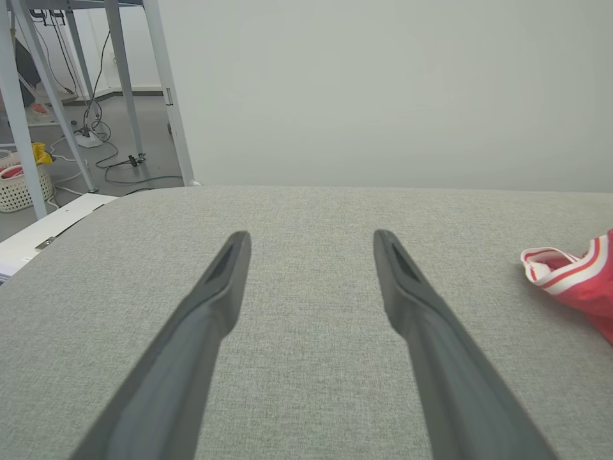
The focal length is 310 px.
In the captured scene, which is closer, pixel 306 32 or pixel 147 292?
pixel 147 292

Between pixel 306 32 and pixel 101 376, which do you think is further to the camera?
pixel 306 32

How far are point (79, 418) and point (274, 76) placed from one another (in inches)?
23.10

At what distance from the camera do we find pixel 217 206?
406 millimetres

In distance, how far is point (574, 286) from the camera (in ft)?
0.748

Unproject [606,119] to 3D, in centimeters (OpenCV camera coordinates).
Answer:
(56.8, -20.9, 56.9)

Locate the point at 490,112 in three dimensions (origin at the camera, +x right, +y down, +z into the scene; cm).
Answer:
(35.2, -22.4, 58.7)

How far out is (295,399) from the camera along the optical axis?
0.201m

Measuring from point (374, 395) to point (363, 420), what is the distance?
0.017m

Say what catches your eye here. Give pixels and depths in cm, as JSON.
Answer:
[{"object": "small white basket", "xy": [9, 186], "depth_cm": 108.4}]

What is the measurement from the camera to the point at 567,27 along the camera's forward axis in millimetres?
495

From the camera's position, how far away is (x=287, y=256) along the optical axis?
31.1 centimetres

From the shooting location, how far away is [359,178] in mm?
693

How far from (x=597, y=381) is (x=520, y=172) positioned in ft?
1.817

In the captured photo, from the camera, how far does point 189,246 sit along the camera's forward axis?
12.97 inches

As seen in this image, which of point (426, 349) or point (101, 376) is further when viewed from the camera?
point (101, 376)

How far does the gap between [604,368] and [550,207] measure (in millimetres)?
250

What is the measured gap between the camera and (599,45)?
50.3 centimetres
